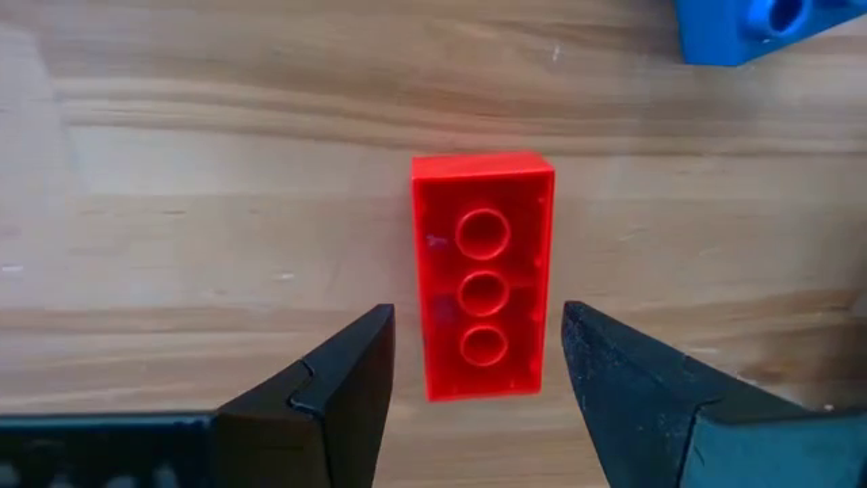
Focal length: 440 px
Prompt: The red brick located at (482, 271) doesn't move. Which way, right or left, does the blue brick located at (766, 27) need to travel in the image to reach it?
A. right B. left
Response: B.

Prompt: Starting from the red brick located at (482, 271), which way in the image do you go to reach the blue brick located at (766, 27): up or down?
A. down B. up
Response: B.

